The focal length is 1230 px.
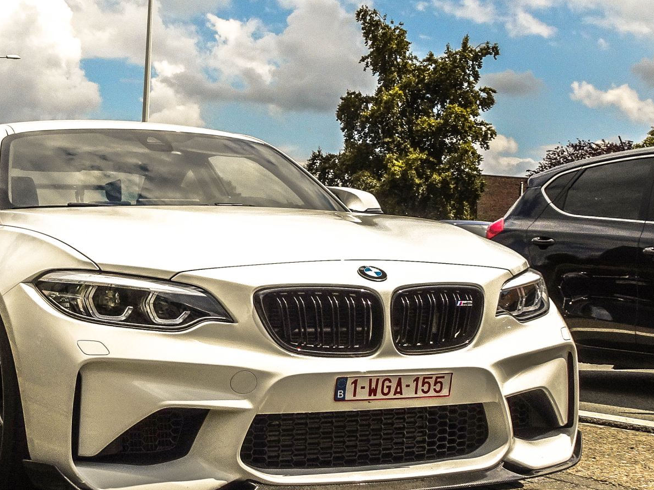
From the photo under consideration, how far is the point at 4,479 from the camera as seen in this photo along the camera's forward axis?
13.6 ft

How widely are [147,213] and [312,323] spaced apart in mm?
997

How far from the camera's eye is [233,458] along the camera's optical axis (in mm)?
3783

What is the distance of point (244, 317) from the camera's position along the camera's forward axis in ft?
12.6

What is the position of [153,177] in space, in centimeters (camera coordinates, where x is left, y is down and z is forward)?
(74, -29, 526)

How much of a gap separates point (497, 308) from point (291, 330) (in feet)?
2.69

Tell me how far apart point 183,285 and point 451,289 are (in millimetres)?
919

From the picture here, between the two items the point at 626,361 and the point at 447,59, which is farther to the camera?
the point at 447,59

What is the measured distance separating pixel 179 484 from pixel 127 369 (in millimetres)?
388

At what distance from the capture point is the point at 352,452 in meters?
3.99

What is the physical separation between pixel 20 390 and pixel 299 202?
71.6 inches

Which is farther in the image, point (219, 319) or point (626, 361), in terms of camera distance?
point (626, 361)

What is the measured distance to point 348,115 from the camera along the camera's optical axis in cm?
5136

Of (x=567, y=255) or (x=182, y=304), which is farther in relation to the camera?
(x=567, y=255)

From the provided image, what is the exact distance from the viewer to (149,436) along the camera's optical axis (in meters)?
3.84

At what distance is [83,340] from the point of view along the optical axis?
3790 millimetres

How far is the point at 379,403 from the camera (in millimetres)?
3949

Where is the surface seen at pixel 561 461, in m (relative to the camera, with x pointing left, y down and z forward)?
(-0.83, 0.77, 4.44)

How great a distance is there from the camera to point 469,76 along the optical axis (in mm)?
50450

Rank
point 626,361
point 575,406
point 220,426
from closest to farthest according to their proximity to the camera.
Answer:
point 220,426 → point 575,406 → point 626,361

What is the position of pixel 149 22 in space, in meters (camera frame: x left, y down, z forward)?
(3.70, -4.64, 25.47)

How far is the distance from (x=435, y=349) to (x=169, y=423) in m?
0.92

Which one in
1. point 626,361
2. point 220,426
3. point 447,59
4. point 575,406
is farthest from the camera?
point 447,59
